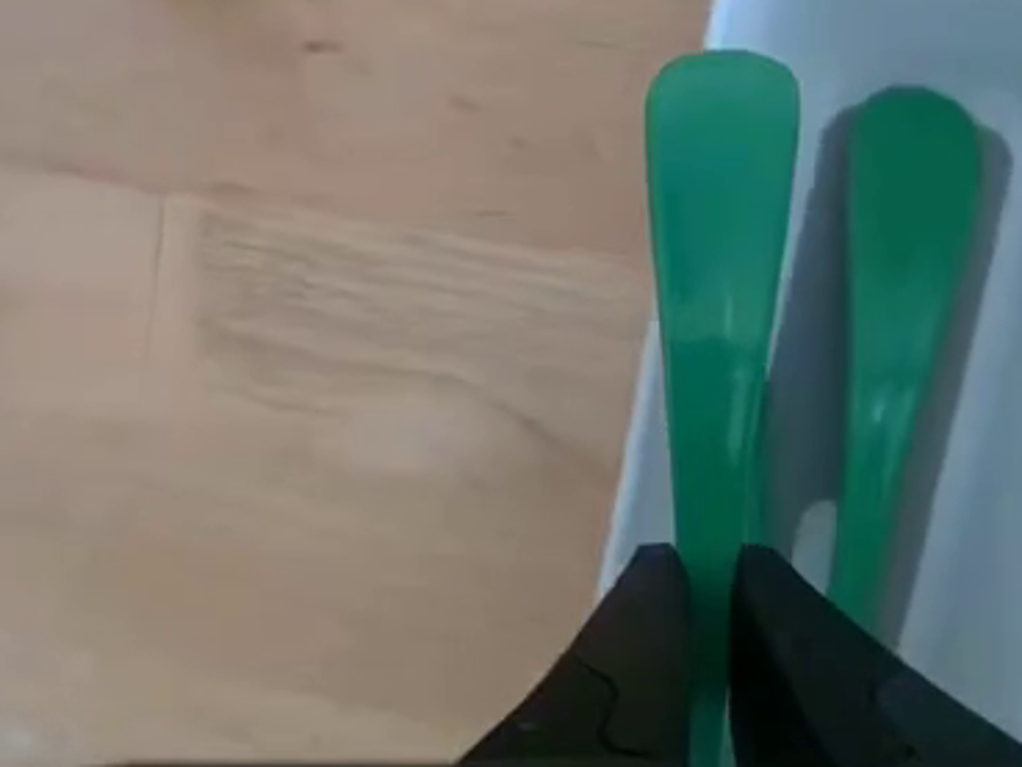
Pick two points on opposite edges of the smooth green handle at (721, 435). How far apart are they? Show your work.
Actual span: about 7.8 cm
Edge pixels: (721, 53), (721, 757)
Span in the image = 757 - 53 = 704 px
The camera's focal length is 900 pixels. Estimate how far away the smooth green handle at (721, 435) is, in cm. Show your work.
Depth = focal length * actual span / span in the image = 900 * 7.8 / 704 = 10.0 cm
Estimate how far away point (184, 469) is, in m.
0.18
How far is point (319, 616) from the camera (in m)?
0.17
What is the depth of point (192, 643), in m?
0.18
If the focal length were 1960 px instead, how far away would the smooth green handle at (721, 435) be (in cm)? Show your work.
Depth = focal length * actual span / span in the image = 1960 * 7.8 / 704 = 21.7 cm
